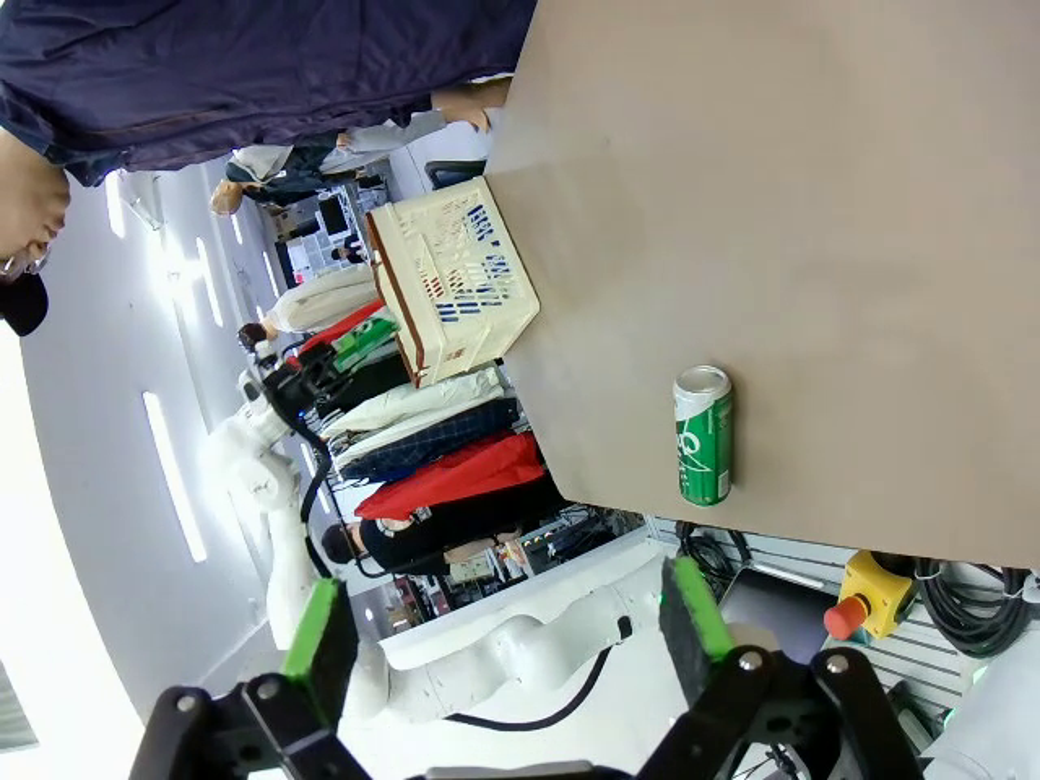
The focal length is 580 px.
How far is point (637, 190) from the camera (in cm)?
51.8
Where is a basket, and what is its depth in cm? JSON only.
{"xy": [452, 283], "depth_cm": 88.0}
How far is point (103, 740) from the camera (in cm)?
165.1
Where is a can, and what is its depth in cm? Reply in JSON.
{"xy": [702, 389], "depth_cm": 51.6}
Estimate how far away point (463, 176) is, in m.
1.714
